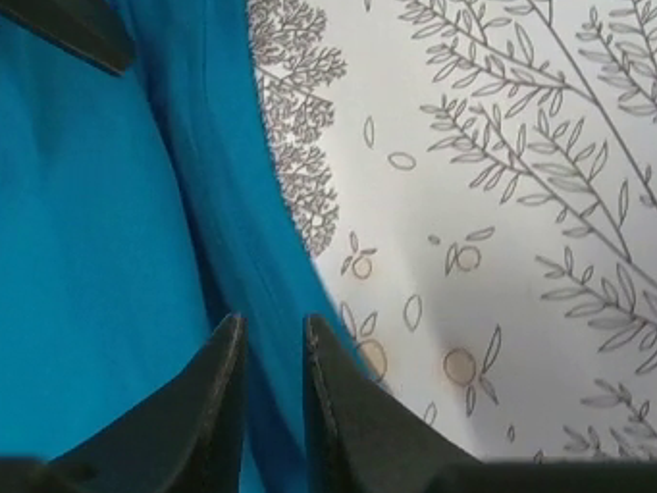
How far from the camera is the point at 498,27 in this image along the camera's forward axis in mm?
185

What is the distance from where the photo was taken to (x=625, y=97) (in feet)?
0.562

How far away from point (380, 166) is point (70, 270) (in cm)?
10.8

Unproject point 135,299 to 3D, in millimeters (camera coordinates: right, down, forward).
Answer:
(-59, 16, 230)

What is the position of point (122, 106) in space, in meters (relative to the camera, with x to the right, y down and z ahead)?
(-0.063, -0.043, 0.228)

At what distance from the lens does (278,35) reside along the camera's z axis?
0.214 metres

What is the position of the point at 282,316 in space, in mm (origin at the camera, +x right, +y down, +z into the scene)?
(-13, 19, 209)

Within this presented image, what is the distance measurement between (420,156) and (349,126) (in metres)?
0.022

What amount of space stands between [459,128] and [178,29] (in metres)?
0.092

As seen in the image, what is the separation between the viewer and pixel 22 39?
242 mm

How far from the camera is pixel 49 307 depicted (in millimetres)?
243

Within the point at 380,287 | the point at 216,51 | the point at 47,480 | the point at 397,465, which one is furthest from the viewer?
the point at 216,51

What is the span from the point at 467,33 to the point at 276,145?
60 mm

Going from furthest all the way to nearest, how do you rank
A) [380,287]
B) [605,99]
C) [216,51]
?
[216,51]
[380,287]
[605,99]

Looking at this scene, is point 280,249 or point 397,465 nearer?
point 397,465

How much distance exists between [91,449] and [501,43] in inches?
5.59

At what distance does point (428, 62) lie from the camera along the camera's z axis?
19.3 centimetres

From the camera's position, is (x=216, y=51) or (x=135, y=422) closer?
(x=135, y=422)

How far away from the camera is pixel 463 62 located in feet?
0.619

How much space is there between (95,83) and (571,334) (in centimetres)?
15.6

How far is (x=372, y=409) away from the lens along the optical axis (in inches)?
3.82

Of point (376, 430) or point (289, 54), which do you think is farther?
point (289, 54)

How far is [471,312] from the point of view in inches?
7.34
